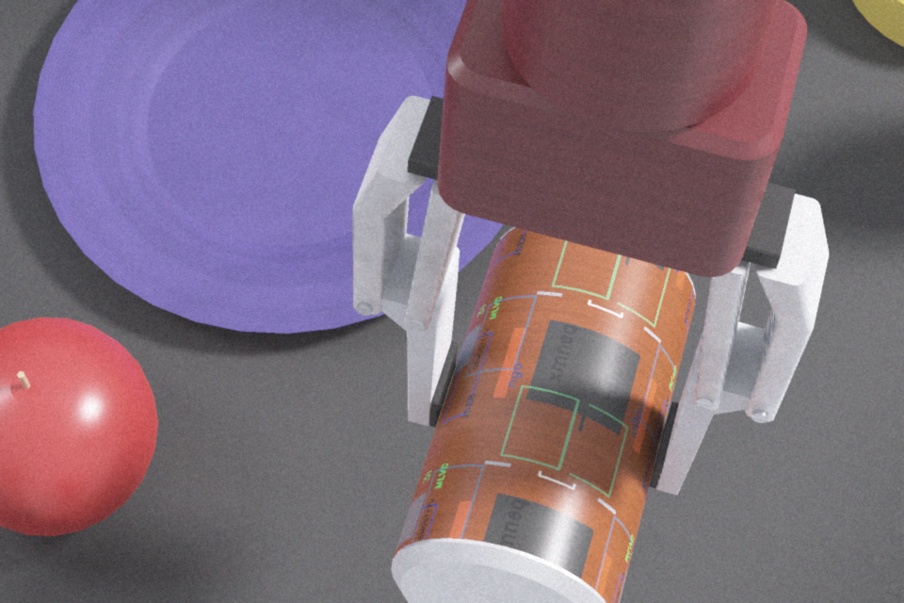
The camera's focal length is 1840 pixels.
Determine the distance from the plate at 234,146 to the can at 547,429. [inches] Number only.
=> 12.9
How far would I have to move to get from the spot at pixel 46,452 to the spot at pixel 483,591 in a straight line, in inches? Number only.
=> 8.7
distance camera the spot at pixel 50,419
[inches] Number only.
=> 26.5
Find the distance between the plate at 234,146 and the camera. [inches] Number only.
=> 31.8
